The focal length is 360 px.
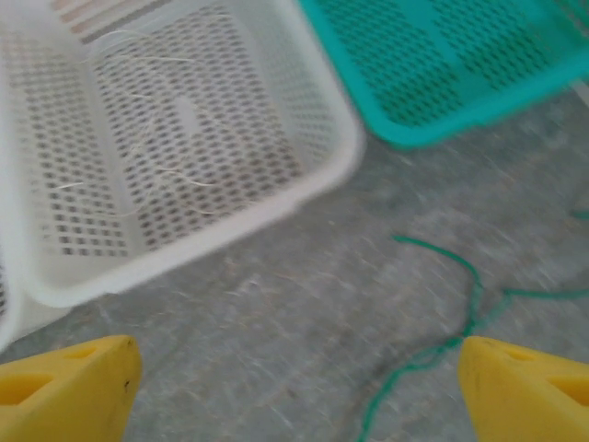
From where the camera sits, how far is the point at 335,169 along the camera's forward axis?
0.783ft

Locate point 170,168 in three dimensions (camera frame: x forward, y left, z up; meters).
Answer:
(0.371, 0.132, 0.052)

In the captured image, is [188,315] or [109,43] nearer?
[188,315]

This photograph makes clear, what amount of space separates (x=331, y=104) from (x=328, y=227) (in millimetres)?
125

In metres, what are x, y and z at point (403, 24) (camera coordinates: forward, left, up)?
(0.373, -0.110, 0.202)

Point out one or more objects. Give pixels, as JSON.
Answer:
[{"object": "faint white cable", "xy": [190, 180]}]

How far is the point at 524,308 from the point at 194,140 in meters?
0.343

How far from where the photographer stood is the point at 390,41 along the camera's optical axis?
14.57 inches

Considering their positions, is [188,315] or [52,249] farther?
[188,315]

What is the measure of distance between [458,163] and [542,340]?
16.3cm

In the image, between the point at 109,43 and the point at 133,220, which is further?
the point at 109,43

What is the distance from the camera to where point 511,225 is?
312 millimetres

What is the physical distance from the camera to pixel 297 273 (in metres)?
0.331

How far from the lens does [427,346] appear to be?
0.300 m

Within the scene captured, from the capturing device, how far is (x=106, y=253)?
0.325 m

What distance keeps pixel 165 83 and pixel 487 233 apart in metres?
0.364

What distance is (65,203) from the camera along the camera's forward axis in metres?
0.312

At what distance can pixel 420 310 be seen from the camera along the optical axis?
307mm
